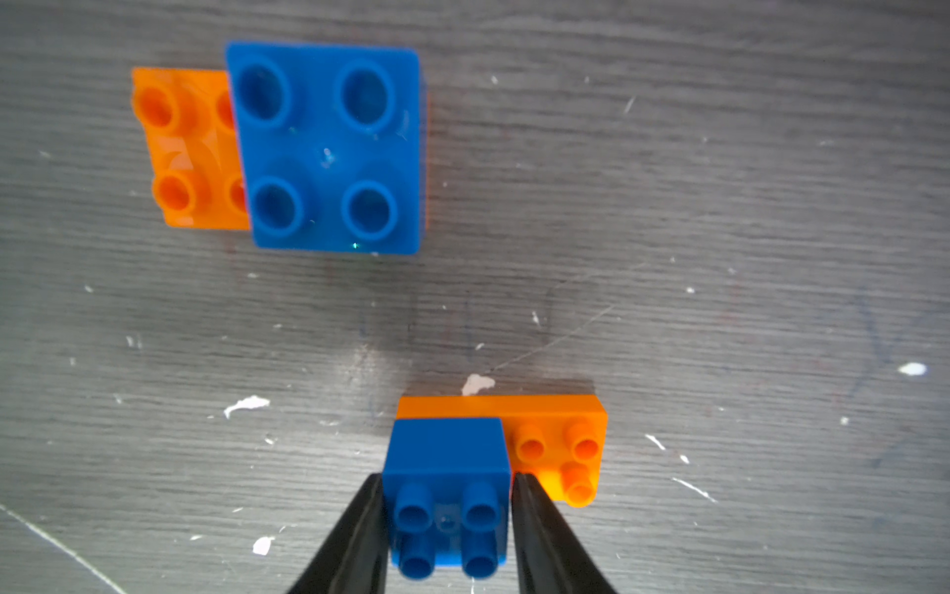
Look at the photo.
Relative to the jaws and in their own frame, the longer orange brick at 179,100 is 0.059 m left, 0.091 m up and 0.015 m forward.
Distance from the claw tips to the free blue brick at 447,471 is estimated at 0.018 m.
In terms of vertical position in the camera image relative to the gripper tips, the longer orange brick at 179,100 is further up.
